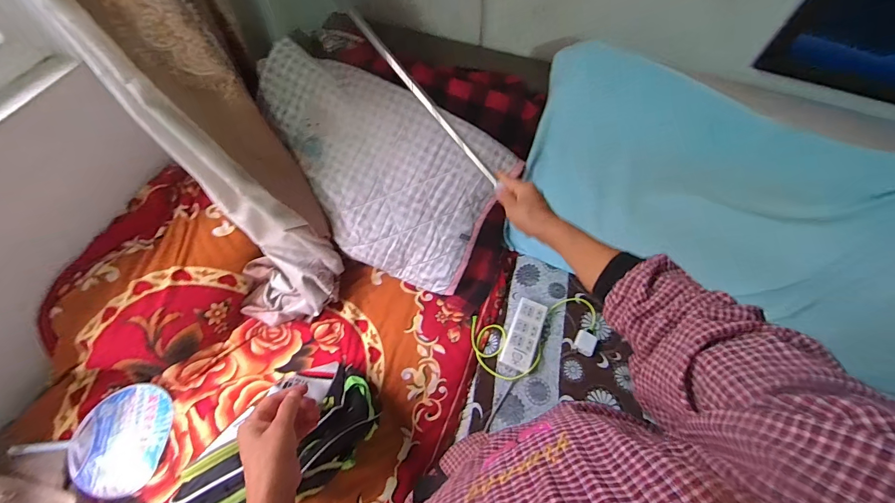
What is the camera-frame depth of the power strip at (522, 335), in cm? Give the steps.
Edges: (536, 302), (511, 372)
Actual size across the view ≈ 19.4 cm
Size in the image = √((536 - 511)² + (372 - 302)²) = 74 px
Focal length ≈ 380 px
Distance = focal length × actual size / size in the image = 380 × 19.4 / 74 = 99.6 cm
